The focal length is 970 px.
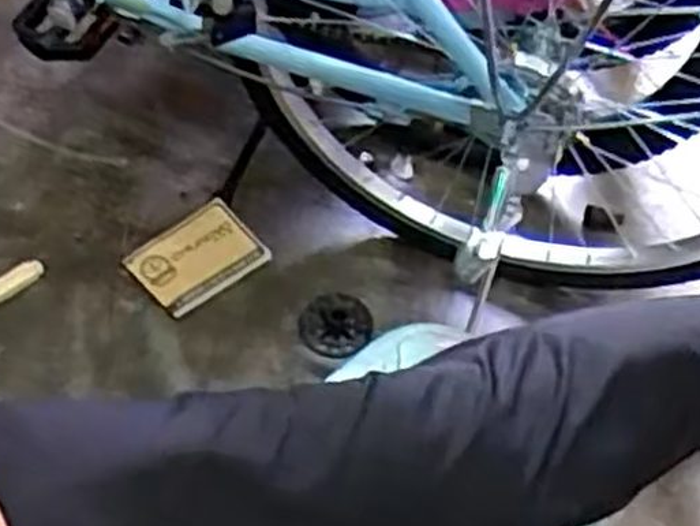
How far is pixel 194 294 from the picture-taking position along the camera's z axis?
1.006 metres

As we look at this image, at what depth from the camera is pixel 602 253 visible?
39.49 inches

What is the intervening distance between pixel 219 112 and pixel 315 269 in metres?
0.255

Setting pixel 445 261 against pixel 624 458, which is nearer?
pixel 624 458

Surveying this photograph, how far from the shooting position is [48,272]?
1004 millimetres

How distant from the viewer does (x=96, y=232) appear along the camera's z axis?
1.053 metres

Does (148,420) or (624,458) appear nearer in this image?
(148,420)

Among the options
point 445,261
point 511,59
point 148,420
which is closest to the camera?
point 148,420

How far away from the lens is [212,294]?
101.4cm

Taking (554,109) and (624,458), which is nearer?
(624,458)

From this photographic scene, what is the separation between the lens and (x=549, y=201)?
1.141m

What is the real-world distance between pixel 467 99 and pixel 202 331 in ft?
1.214

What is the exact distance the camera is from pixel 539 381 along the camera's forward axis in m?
0.612

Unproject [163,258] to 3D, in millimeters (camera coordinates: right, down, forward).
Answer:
(-198, -4, 1024)

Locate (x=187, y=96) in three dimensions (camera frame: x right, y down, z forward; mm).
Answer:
(-198, -201, 1191)

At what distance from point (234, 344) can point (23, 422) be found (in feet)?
1.674

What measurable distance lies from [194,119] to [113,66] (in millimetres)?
131

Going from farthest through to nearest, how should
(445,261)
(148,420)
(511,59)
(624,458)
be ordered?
(445,261)
(511,59)
(624,458)
(148,420)

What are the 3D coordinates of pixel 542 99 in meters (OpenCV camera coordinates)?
(0.149, -0.126, 0.767)

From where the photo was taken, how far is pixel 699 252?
942mm

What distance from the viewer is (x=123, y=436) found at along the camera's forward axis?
1.598 feet

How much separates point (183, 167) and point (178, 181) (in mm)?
20

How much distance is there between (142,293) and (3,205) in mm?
206
